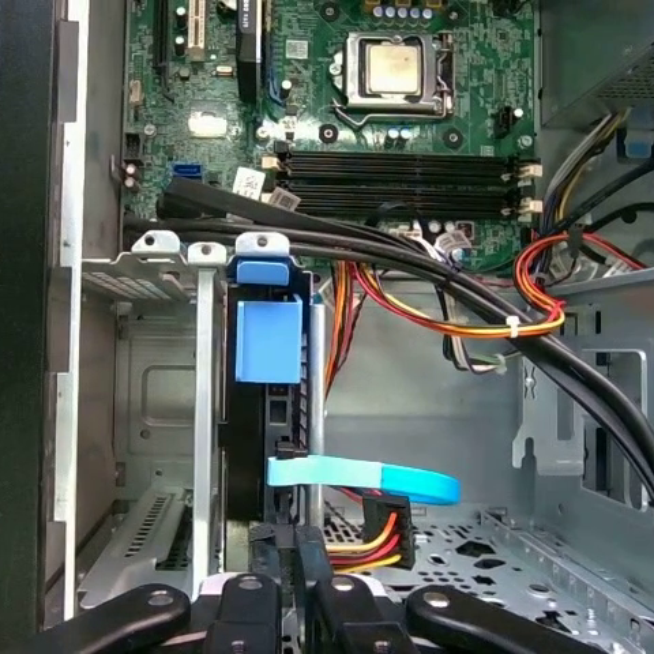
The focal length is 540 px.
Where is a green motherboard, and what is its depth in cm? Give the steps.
Position in the image: (188, 116)
Opposite edges: (126, 109), (533, 109)
Size in pixels = 533 − 126 = 407 px
Actual size ≈ 24.4 cm
Depth = focal length × actual size ÷ size in pixels = 540 × 24.4 ÷ 407 = 32.4 cm
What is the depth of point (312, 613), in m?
0.110
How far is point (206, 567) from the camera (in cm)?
17.3
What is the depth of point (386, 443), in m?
0.329
